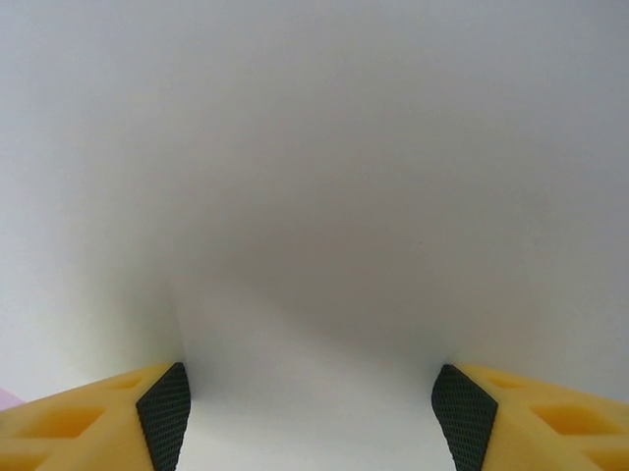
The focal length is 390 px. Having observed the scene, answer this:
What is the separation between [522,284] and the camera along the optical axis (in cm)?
8.0

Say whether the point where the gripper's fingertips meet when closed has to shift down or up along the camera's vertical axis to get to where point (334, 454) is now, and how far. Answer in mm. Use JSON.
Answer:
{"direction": "down", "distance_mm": 22}

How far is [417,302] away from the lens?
82mm

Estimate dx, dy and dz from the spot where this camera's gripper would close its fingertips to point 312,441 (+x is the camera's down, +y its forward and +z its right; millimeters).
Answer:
(18, 6, -1)

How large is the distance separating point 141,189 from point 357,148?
0.140 feet

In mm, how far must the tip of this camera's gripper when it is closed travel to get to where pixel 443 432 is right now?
34

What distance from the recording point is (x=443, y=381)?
0.299 feet

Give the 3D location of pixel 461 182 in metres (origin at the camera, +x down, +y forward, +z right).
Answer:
(-0.010, 0.072, 0.028)

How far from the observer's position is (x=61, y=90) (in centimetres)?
6.9

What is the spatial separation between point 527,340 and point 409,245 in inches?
1.42

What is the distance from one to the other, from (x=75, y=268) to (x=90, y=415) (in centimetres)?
3.1

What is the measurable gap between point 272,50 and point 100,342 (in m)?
0.07

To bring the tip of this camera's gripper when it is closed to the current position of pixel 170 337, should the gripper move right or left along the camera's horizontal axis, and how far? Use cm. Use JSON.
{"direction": "left", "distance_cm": 3.4}

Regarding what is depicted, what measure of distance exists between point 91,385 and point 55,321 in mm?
21

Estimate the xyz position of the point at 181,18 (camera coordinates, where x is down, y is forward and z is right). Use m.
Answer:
(-0.037, 0.064, -0.021)

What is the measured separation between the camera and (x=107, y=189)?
7.6 cm

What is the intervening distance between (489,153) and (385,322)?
4.0cm

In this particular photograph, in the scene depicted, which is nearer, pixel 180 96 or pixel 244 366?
pixel 180 96

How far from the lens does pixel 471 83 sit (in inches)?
2.59

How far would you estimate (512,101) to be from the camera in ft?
0.22

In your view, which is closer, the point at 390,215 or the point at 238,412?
the point at 390,215

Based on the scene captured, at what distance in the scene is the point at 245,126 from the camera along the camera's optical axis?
70 mm

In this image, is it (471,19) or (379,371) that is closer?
(471,19)

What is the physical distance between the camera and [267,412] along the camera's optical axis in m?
0.10

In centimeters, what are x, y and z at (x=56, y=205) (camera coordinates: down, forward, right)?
(-0.6, 7.7, -5.1)
